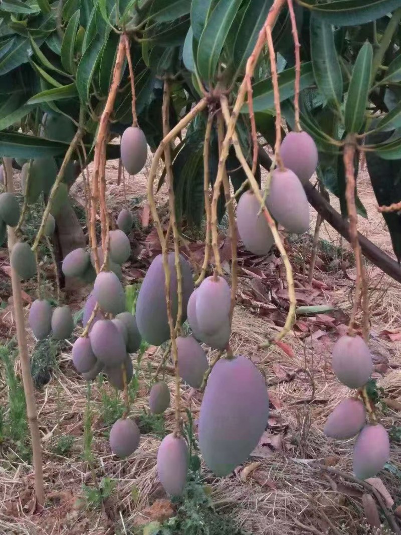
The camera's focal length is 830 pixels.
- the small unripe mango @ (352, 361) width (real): 4.4 cm
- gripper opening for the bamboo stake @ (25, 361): 2.0 cm
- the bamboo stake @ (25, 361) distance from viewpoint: 206.1 cm
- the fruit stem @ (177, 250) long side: 43.8 cm
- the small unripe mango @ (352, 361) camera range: 91.6 cm
